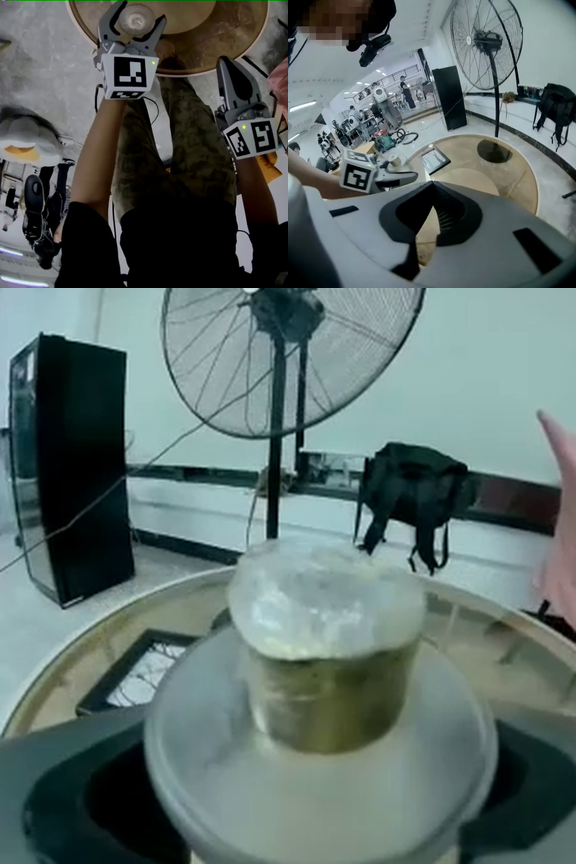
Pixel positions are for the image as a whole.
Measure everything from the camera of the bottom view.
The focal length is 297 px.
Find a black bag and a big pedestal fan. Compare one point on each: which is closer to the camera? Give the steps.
Black bag: pixel (413, 493), depth ≈ 119.1 cm
Big pedestal fan: pixel (298, 292), depth ≈ 66.0 cm
Compare the depths: 66.0 < 119.1
Closer to the camera: big pedestal fan
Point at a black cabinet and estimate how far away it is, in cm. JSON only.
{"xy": [82, 489], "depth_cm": 105.6}
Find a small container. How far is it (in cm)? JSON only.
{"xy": [324, 698], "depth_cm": 6.6}
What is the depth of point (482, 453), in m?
1.251
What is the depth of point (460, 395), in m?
1.214
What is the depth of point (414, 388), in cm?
127.8
